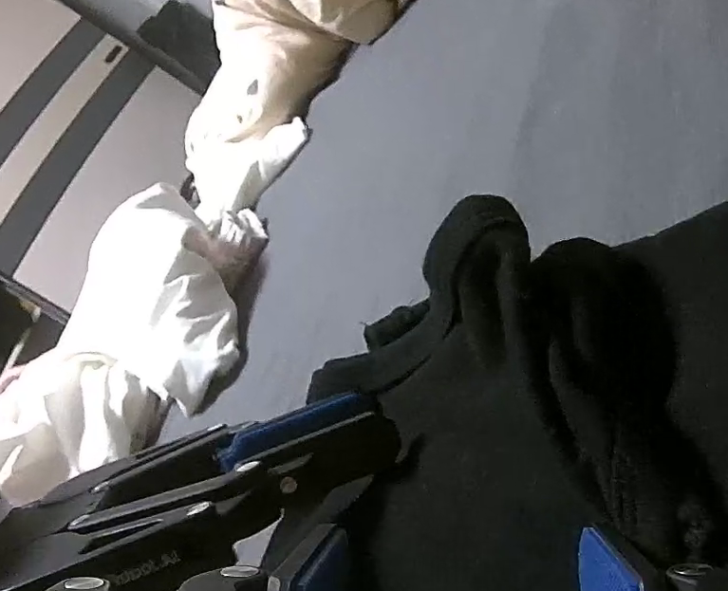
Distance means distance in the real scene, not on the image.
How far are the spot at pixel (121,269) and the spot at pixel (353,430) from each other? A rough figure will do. Straight line: 44 cm.
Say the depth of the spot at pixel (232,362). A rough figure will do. The camera is 50 cm from the spot at pixel (232,362).
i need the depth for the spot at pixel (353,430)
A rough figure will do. 23 cm, roughly.
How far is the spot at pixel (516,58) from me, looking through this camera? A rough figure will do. Its depth is about 39 cm.
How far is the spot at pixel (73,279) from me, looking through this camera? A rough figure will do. 217 cm.
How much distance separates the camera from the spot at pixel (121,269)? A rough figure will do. The spot at pixel (121,269) sits about 61 cm away.
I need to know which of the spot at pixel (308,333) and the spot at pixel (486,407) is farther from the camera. It would be the spot at pixel (308,333).
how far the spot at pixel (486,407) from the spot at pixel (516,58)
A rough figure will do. I get 26 cm.
